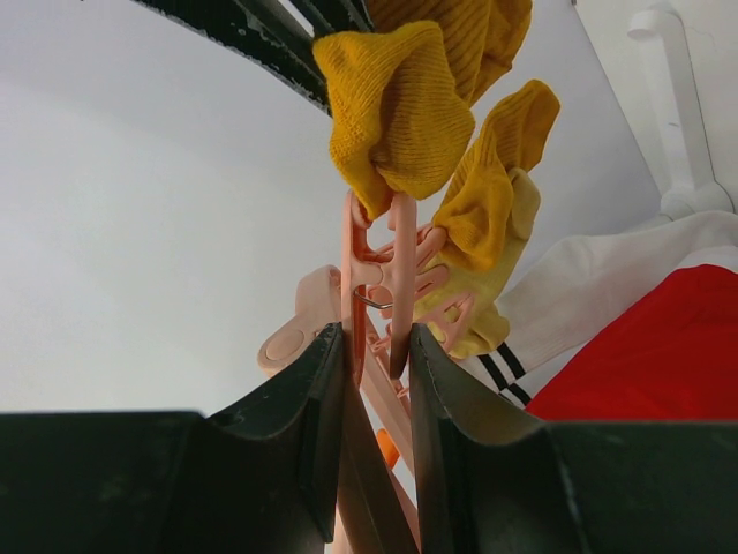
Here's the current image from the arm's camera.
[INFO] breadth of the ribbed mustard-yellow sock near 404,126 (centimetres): 3
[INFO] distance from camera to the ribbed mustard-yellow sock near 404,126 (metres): 0.09
